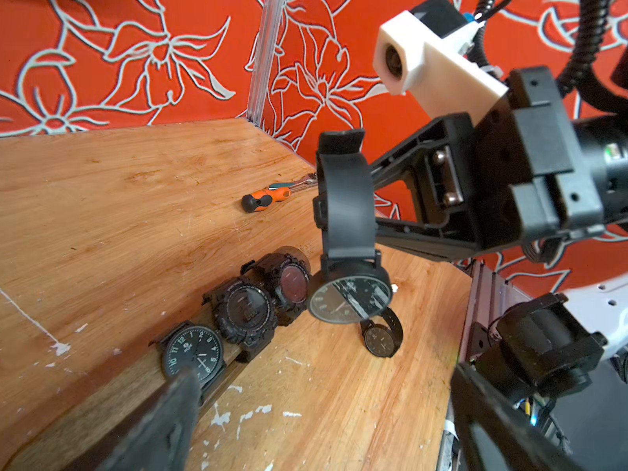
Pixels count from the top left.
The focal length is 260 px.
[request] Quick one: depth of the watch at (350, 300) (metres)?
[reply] Approximately 0.16 m.
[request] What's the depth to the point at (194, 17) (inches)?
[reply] 23 in from the camera.
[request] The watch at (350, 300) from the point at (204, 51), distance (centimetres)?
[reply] roughly 72 cm
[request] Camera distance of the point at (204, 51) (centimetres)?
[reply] That's 64 cm.
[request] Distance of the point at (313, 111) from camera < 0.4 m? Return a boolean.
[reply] False
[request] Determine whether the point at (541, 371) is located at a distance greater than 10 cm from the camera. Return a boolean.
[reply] True
